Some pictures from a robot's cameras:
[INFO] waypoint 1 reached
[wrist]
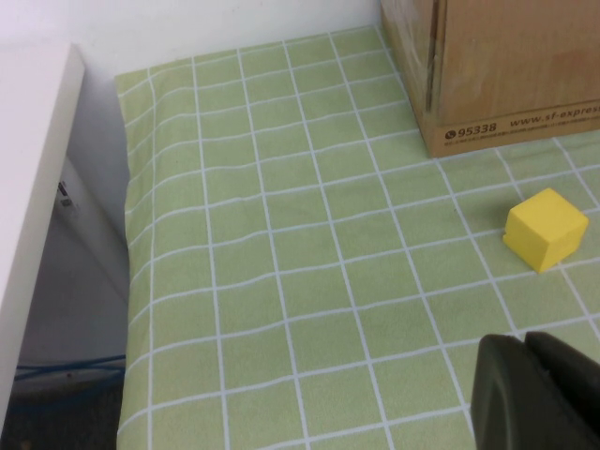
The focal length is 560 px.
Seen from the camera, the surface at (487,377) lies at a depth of 4 inches.
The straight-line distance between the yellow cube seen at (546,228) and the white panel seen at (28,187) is 16 inches.
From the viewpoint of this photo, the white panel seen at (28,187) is 19 inches away.
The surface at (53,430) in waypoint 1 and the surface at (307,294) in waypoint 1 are 40 inches apart.
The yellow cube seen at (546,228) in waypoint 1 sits 15 inches from the camera.
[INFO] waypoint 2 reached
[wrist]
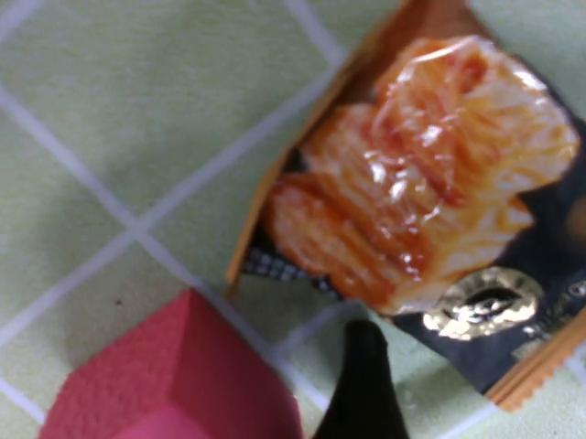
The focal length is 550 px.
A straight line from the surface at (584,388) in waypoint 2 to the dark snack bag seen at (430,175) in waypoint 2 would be 3 inches long.
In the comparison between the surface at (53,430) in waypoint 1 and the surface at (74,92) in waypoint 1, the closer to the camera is the surface at (74,92) in waypoint 1.
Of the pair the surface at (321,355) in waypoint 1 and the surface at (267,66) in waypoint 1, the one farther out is the surface at (267,66) in waypoint 1.
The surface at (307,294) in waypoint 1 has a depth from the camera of 16 inches.
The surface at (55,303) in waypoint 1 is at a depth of 39 inches.
